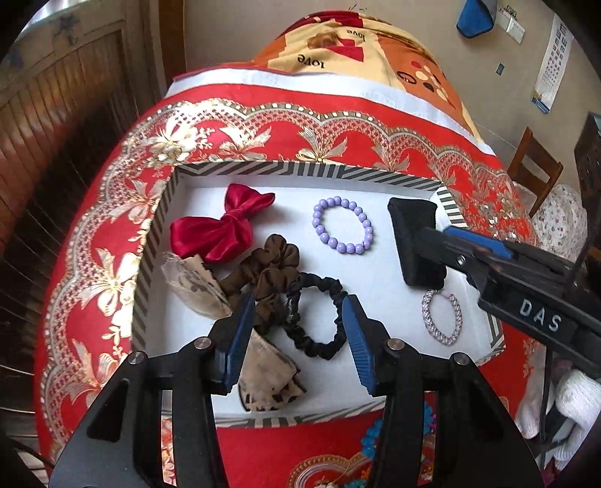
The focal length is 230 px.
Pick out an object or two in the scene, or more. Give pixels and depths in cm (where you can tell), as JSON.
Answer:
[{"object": "brown scrunchie", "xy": [269, 267], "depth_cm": 17.8}, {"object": "patterned blanket", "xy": [357, 48]}, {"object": "red bow", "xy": [221, 229], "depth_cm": 18.5}, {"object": "black scrunchie", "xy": [316, 315], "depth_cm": 18.6}, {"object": "wooden chair", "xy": [534, 165]}, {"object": "purple bead bracelet", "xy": [343, 225]}]

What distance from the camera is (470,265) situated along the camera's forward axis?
0.301 feet

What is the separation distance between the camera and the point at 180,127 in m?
0.279

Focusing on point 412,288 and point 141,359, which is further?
point 412,288

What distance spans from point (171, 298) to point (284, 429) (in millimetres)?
141

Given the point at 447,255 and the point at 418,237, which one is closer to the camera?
the point at 447,255

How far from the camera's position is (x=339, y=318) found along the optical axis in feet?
0.591

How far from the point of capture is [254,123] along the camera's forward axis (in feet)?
0.943

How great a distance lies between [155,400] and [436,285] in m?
0.239

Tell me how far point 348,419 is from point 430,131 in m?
0.441

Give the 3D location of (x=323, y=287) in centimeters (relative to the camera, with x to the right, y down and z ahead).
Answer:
(2.2, 3.4, 18.7)

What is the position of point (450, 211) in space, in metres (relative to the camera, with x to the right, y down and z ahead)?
(0.196, -0.045, 0.247)

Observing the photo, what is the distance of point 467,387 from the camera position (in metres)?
0.050

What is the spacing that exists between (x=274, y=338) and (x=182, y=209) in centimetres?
15.6

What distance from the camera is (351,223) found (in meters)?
0.241

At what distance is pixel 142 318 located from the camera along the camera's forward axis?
0.453 feet

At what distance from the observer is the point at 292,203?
0.243m

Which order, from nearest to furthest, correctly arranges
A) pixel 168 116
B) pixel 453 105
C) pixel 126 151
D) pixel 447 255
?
1. pixel 447 255
2. pixel 126 151
3. pixel 168 116
4. pixel 453 105
